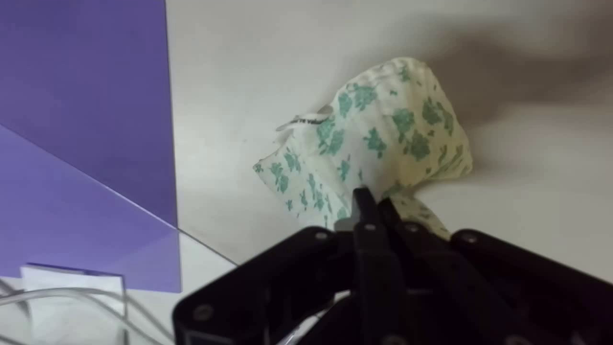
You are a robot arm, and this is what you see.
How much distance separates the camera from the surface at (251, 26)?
The surface at (251, 26) sits about 34.0 centimetres away.
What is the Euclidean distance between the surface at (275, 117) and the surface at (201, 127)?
Around 8.0 centimetres, point to point.
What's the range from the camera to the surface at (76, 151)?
The surface at (76, 151) sits about 38.8 centimetres away.
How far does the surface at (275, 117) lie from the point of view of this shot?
Close to 36.2 centimetres.
